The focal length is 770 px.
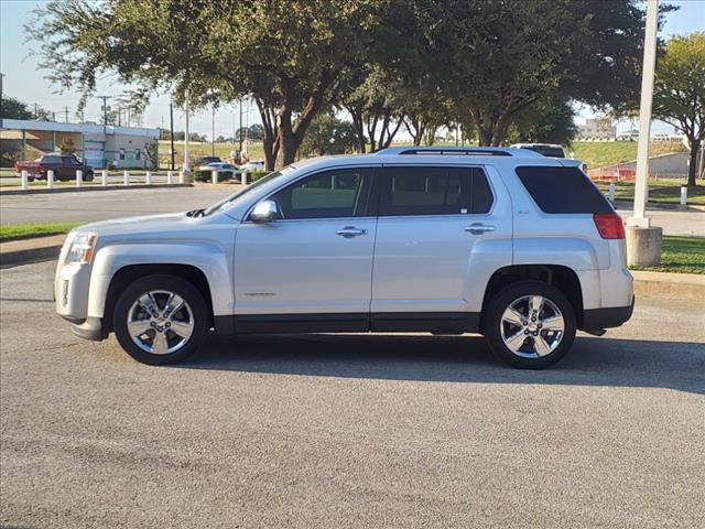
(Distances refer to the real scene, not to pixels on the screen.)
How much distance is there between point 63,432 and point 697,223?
21.2 metres

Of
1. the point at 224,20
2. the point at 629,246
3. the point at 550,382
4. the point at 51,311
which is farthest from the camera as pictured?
the point at 224,20

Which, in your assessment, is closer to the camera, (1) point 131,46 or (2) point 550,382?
(2) point 550,382

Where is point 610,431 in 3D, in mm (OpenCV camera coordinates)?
(1692, 1093, 5020)

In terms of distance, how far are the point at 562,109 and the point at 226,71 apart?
3625 cm

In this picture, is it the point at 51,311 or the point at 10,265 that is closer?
the point at 51,311

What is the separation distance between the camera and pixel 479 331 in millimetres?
6629

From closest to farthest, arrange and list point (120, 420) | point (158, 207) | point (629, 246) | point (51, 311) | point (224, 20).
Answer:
point (120, 420), point (51, 311), point (629, 246), point (224, 20), point (158, 207)

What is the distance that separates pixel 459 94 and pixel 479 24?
6.01 ft

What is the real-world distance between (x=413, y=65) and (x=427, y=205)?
11.1 metres

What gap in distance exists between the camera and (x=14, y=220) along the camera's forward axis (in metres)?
18.8

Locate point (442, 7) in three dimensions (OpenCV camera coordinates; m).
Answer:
(1.84, -5.29, 15.75)

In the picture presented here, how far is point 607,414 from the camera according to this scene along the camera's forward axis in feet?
17.6

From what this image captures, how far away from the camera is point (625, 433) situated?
4.99 meters

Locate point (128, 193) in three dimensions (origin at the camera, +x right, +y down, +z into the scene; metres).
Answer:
(-9.72, -3.08, 33.25)

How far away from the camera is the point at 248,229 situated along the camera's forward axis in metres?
6.39

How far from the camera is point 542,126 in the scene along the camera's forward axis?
5709cm

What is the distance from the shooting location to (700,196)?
39.2 metres

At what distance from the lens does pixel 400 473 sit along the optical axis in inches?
169

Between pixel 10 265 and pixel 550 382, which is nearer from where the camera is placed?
pixel 550 382

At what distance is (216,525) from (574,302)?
13.5ft

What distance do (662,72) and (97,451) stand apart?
44.6 meters

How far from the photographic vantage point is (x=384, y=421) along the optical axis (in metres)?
5.15
